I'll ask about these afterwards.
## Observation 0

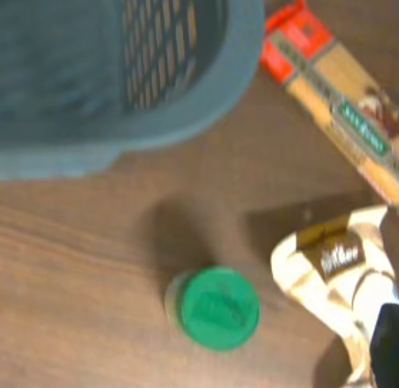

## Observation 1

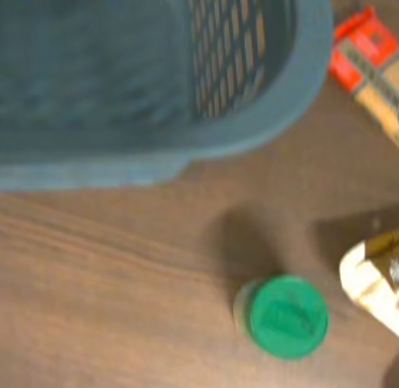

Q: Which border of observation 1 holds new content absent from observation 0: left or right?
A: Left
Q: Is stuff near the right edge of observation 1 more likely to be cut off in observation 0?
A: No
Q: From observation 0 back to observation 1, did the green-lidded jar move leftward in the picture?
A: No
